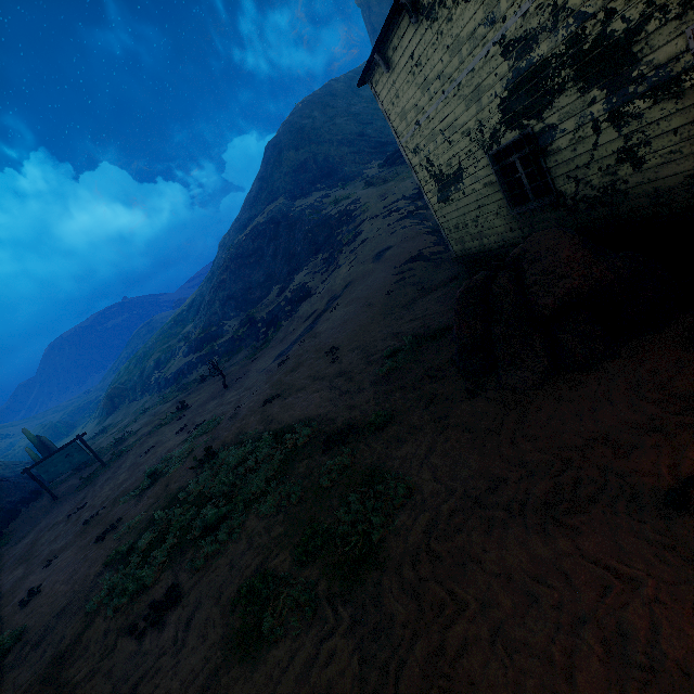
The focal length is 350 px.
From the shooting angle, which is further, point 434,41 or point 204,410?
point 204,410

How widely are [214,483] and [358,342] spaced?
6.94m

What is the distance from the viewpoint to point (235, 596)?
500cm

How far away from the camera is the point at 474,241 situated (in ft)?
34.4

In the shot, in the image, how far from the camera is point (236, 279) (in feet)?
126

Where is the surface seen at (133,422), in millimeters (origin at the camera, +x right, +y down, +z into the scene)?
(-17894, 6329, 29141)

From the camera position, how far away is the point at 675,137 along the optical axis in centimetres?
502

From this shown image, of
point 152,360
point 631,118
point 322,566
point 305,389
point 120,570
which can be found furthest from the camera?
point 152,360

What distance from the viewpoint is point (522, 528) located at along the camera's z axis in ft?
11.8

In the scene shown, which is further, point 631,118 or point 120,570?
point 120,570

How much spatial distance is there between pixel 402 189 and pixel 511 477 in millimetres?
25900

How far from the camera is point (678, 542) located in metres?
2.80

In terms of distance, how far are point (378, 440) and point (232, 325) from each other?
3065 cm

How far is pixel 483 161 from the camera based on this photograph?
8375 millimetres

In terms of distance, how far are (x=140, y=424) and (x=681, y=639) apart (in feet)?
98.3

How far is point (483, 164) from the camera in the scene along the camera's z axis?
842cm

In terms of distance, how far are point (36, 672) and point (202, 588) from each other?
339cm

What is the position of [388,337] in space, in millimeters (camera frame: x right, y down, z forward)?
(1411, -311, 11727)

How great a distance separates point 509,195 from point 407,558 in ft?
26.7

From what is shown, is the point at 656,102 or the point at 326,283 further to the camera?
the point at 326,283

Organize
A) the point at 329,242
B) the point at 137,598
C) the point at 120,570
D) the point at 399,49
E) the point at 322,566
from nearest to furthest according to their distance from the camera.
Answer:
the point at 322,566, the point at 137,598, the point at 120,570, the point at 399,49, the point at 329,242

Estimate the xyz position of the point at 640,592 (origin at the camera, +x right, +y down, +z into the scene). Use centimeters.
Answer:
(224, 188, 265)

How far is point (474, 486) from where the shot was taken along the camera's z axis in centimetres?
440
